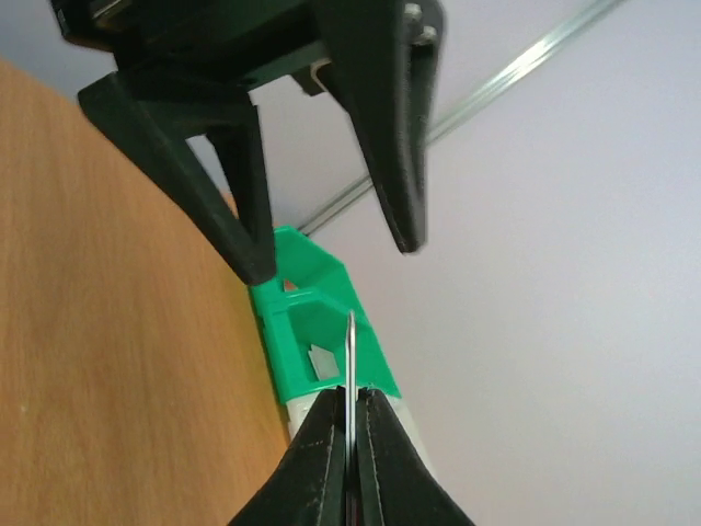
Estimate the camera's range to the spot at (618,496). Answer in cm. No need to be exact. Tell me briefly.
Close to 55 centimeters.
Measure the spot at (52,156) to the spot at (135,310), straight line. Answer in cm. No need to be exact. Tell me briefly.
~17 centimeters
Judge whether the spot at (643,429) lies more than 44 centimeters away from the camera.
Yes.
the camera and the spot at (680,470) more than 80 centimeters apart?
No.
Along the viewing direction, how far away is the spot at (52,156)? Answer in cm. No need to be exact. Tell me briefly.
I'd say 40 centimeters.
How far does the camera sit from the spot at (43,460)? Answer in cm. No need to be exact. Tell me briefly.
Estimated at 25 centimeters.
